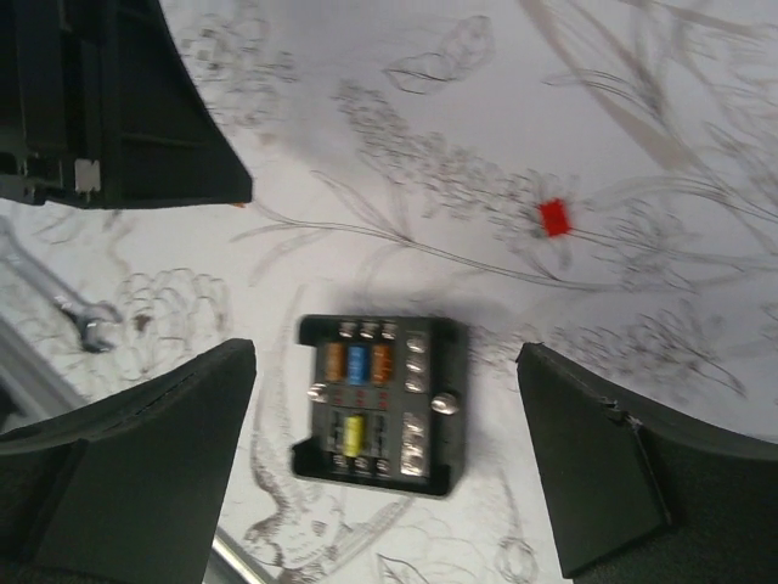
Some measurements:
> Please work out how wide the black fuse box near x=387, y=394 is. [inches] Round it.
3
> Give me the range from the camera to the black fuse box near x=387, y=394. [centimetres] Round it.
24
